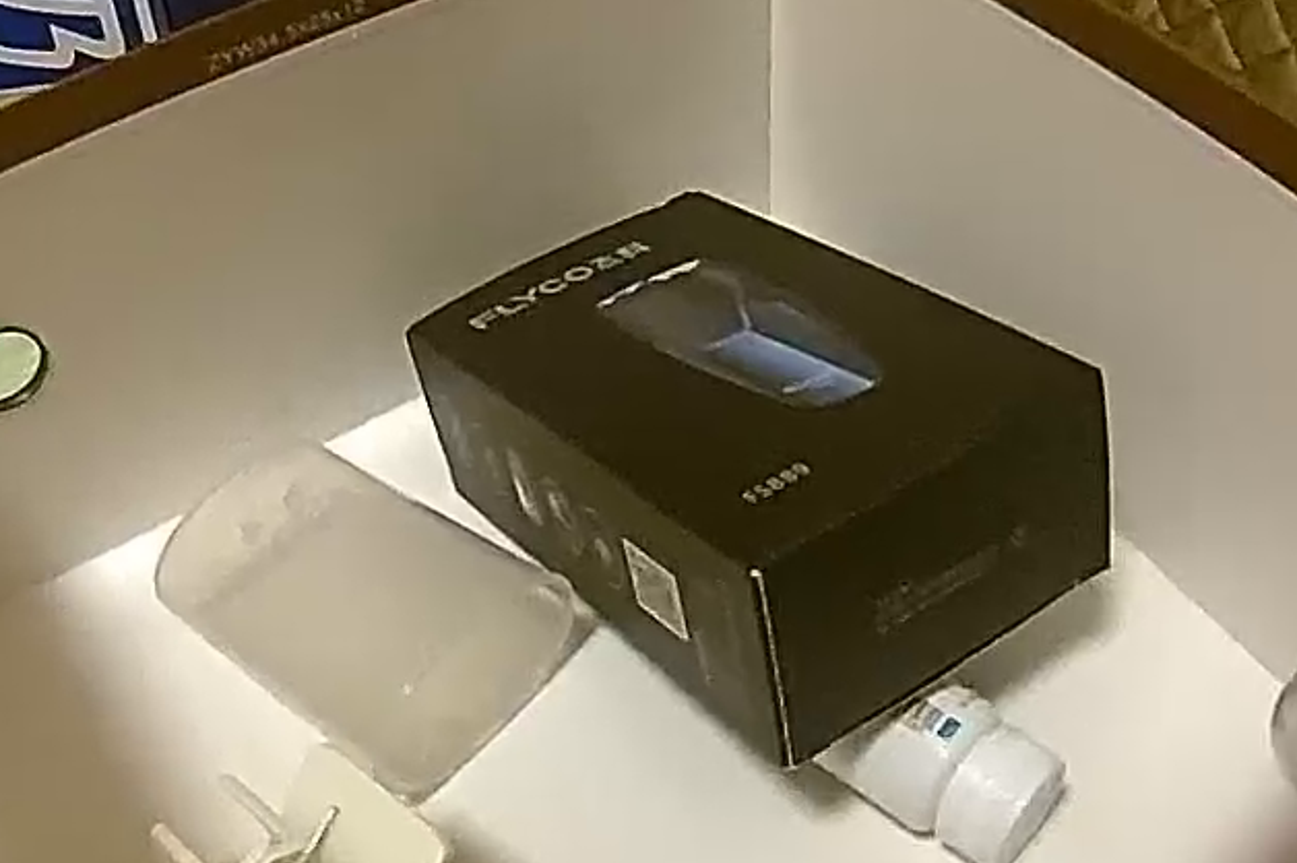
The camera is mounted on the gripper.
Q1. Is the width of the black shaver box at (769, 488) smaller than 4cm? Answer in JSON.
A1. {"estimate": false}

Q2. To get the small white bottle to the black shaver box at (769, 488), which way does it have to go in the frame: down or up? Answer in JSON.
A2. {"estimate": "up"}

